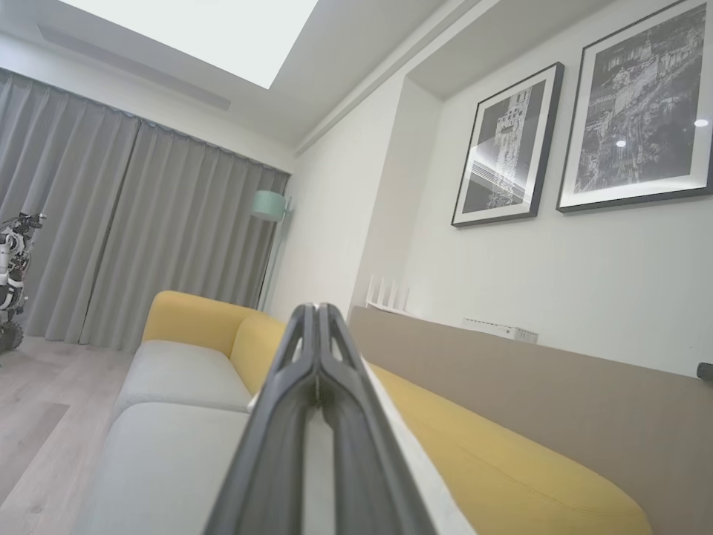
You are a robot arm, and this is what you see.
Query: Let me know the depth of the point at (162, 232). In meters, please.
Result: 3.15 meters
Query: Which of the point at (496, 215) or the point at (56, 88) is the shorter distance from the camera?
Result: The point at (496, 215)
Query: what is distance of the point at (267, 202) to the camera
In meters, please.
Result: 3.07 meters
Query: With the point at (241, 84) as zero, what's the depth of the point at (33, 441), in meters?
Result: -1.55 meters
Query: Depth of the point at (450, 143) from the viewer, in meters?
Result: 2.01 meters
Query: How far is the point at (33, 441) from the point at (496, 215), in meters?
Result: 2.11 meters
